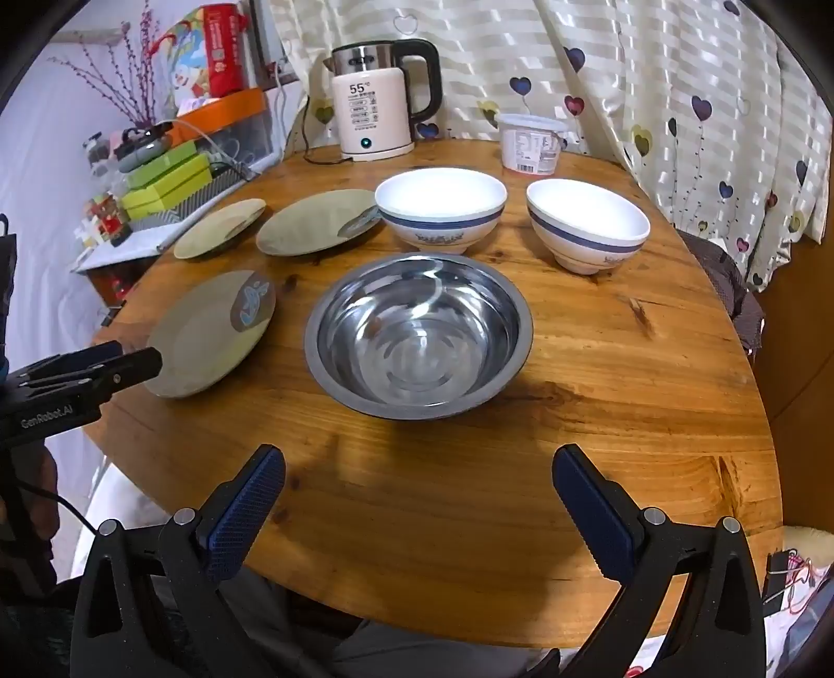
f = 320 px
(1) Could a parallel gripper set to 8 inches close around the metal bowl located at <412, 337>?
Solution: yes
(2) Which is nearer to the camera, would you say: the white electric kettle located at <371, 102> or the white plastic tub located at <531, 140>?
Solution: the white plastic tub
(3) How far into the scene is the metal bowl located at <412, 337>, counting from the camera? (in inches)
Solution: 8.4 inches
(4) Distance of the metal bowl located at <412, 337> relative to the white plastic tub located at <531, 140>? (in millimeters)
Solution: 366 millimeters
